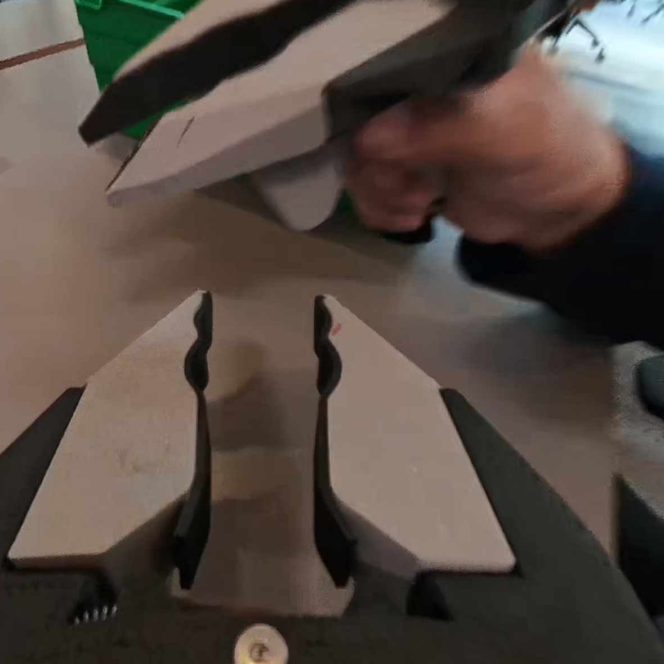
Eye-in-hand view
between the surface at <516, 497> and the green bin located at <134, 32> which is further from camera
Answer:
The green bin located at <134, 32>
between the surface at <655, 328> and the surface at <326, 482> which is further from camera
Answer:
The surface at <655, 328>
between the surface at <88, 352> and the surface at <636, 433> which is further from camera
Answer:
The surface at <636, 433>
Between the green bin located at <134, 32> and the surface at <636, 433>, what's the distance?
Answer:
Approximately 150.0 centimeters
distance camera the surface at <398, 576>
Answer:
Approximately 6.5 centimeters
Has the surface at <201, 641> got more than 2 centimeters of space between it and the camera? Answer yes or no.
Answer:
Yes
Say how far the surface at <655, 328> is from the surface at <201, 641>.
Answer:
Approximately 28.6 centimeters
